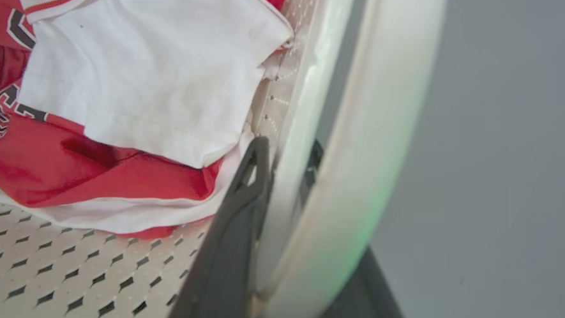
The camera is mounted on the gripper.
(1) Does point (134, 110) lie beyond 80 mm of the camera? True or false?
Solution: True
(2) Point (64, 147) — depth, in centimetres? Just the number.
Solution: 18.0
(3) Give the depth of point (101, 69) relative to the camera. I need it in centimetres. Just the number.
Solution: 17.1
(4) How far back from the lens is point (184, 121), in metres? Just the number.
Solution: 0.183
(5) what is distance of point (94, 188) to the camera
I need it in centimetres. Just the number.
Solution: 18.0
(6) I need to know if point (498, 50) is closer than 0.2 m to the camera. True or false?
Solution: False
